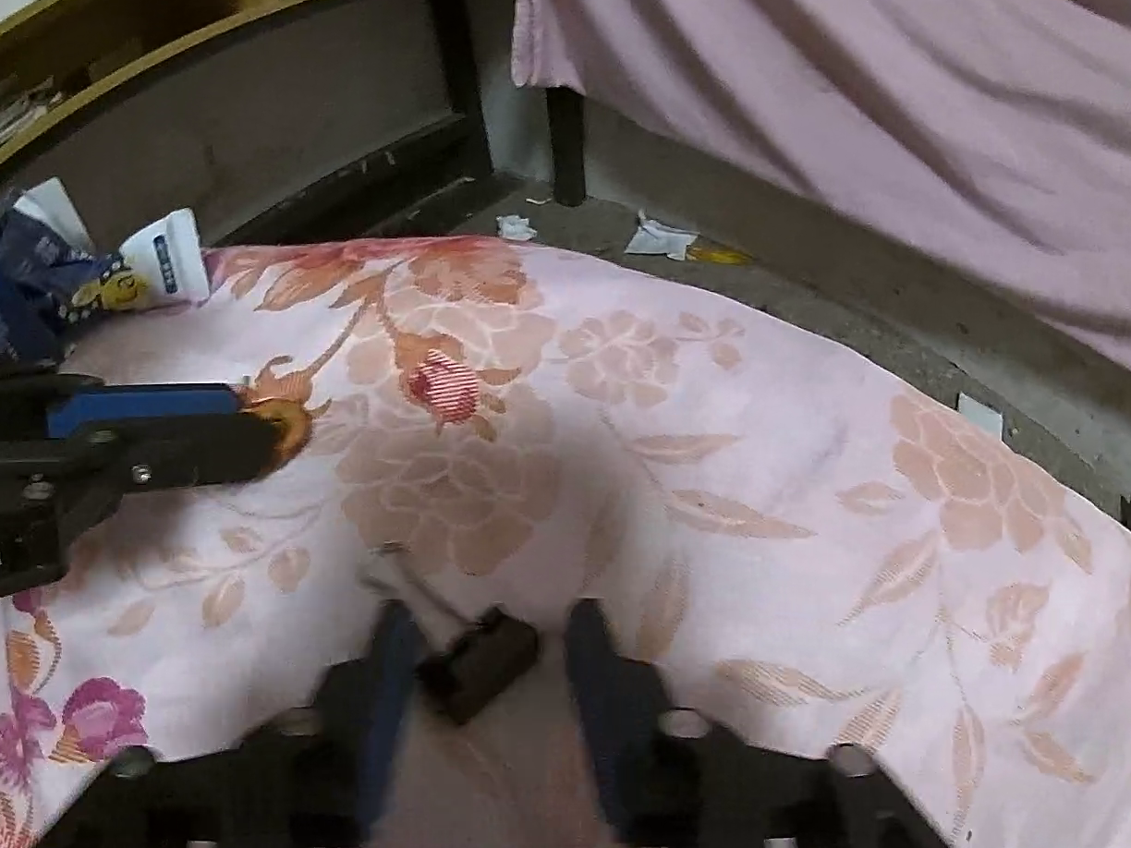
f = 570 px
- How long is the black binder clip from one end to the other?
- approx. 27 mm
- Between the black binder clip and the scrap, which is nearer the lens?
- the black binder clip
